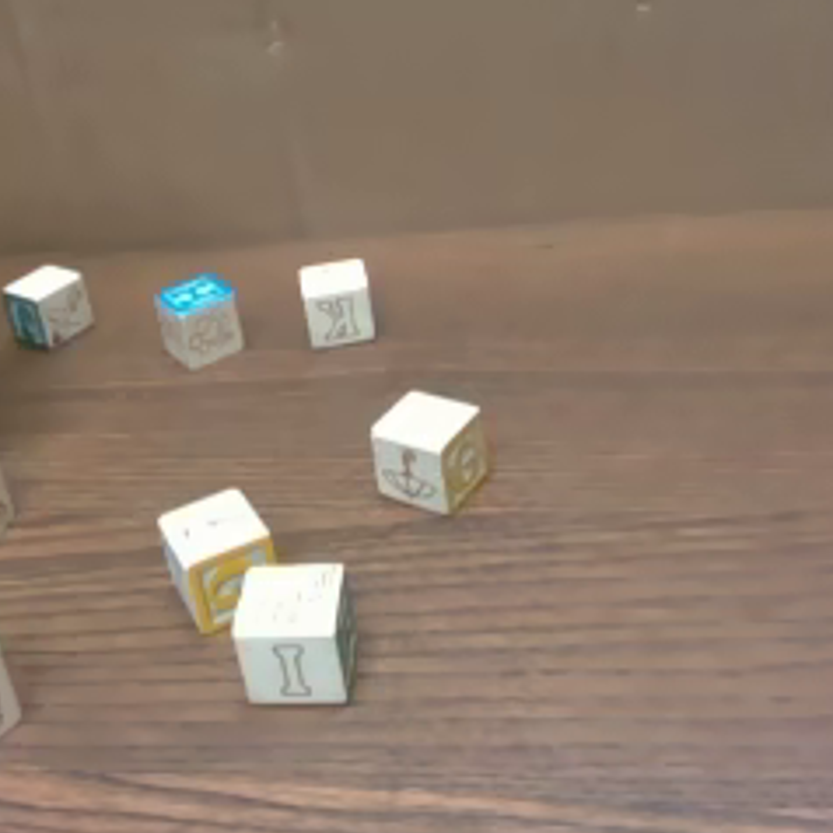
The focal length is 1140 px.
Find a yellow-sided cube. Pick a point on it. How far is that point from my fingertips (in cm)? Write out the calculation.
Where the fingertips would meet: pixel (316, 692), depth: about 9.5 cm
Yellow-sided cube: pixel (215, 530), depth: about 37.4 cm
Forward = object depth - fingertip depth = 37.4 - 9.5 = 27.9 cm
Right of the fingertips: about -3.4 cm
Down from the fingertips: about 4.9 cm
Straight-line distance = sqrt(forward^2 + right^2 + down^2) = sqrt(27.9^2 + (-3.4)^2 + 4.9^2) = 28.5 cm
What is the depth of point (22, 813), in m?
0.319
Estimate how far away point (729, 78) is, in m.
0.574
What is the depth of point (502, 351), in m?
0.509
